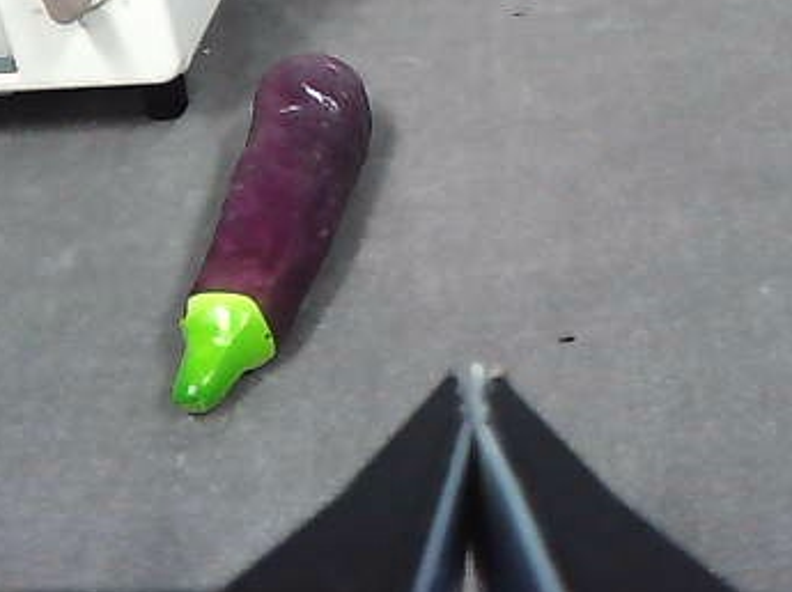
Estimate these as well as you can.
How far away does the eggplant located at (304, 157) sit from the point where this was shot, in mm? 345 millimeters
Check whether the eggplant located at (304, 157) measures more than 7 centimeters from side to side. No
